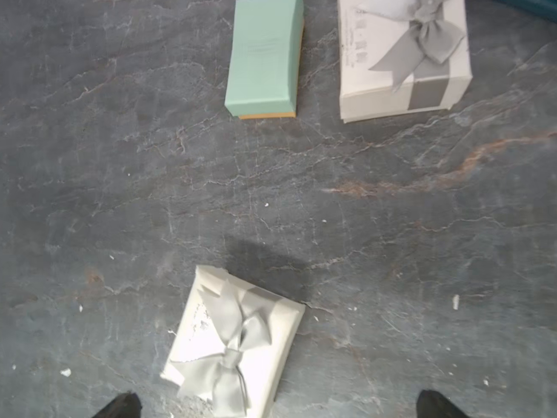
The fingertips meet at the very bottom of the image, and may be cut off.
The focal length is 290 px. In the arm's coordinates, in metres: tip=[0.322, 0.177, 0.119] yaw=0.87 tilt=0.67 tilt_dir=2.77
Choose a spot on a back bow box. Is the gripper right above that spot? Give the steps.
Back bow box: pixel (401, 55)
Where the gripper would land: (320, 347)
Gap right in the picture ≈ 0.056 m
Gap up in the picture ≈ 0.166 m
Picture right, in the arm's axes = (cos(yaw), sin(yaw)) = (cos(0.87), sin(0.87)) = (0.645, 0.764)
Picture up, in the arm's axes = (-sin(yaw), cos(yaw)) = (-0.764, 0.645)
Move = gap right × picture right + gap up × picture up = 0.056 × (0.645, 0.764) + 0.166 × (-0.764, 0.645) = (-0.091, 0.150) m
New position = tip + move = (0.322, 0.177) + (-0.091, 0.150) = (0.231, 0.327) m
Length of the move = √((-0.091)² + 0.150²) = 0.175 m
Lined up (within 0.02 m)? 0.175 ≥ 0.02, so no
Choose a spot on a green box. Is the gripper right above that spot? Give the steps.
Green box: pixel (264, 55)
Where the gripper would land: (320, 347)
Gap right in the picture ≈ -0.033 m
Gap up in the picture ≈ 0.191 m
Picture right, in the arm's axes = (cos(yaw), sin(yaw)) = (cos(0.87), sin(0.87)) = (0.645, 0.764)
Picture up, in the arm's axes = (-sin(yaw), cos(yaw)) = (-0.764, 0.645)
Move = gap right × picture right + gap up × picture up = -0.033 × (0.645, 0.764) + 0.191 × (-0.764, 0.645) = (-0.167, 0.098) m
New position = tip + move = (0.322, 0.177) + (-0.167, 0.098) = (0.155, 0.275) m
Length of the move = √((-0.167)² + 0.098²) = 0.194 m
Lined up (within 0.02 m)? 0.194 ≥ 0.02, so no
